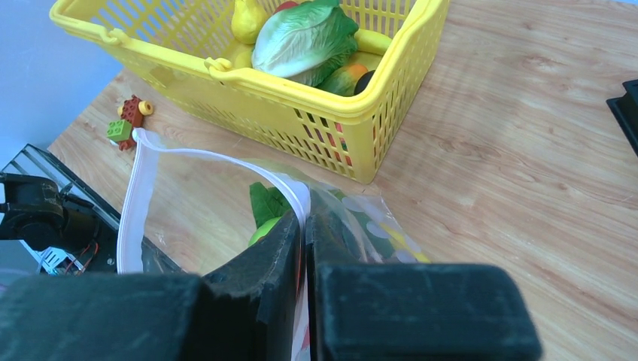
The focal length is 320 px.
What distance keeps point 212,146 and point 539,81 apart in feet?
1.72

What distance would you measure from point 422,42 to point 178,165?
433 mm

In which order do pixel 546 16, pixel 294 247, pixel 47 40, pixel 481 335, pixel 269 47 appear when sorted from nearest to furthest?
pixel 481 335 < pixel 294 247 < pixel 269 47 < pixel 546 16 < pixel 47 40

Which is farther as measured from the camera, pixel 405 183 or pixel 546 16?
pixel 546 16

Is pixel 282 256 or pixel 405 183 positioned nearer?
pixel 282 256

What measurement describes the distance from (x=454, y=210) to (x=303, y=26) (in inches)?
12.44

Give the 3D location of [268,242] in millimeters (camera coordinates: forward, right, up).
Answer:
(105, -15, -21)

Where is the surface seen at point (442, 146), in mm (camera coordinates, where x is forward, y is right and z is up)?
(465, 183, 47)

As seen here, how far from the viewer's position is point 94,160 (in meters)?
0.62

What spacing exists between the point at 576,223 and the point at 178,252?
0.54 meters

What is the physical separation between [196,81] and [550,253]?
0.46 meters

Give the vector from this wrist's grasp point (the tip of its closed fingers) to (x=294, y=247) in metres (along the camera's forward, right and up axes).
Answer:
(-0.034, -0.002, -0.007)

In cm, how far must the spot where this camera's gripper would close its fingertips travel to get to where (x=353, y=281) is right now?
11.7

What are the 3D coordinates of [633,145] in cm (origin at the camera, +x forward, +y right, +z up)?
(40.5, 40.2, 4.2)

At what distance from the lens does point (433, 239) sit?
416 mm

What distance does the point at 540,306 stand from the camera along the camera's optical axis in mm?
360

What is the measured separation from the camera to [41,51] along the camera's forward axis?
2.044ft

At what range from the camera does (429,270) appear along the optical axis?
3.4 centimetres

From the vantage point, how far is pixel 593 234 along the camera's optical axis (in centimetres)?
37.7

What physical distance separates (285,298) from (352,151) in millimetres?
268

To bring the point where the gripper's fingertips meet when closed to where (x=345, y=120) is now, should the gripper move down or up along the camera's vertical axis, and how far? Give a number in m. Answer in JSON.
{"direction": "up", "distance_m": 0.063}

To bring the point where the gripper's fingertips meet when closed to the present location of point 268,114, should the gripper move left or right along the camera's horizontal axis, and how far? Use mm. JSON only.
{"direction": "left", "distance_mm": 48}

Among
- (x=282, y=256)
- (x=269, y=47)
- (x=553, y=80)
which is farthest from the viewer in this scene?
(x=553, y=80)

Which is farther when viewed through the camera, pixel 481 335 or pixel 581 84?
pixel 581 84

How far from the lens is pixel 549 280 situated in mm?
368

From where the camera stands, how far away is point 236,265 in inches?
3.34

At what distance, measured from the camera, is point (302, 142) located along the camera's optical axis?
0.41 m
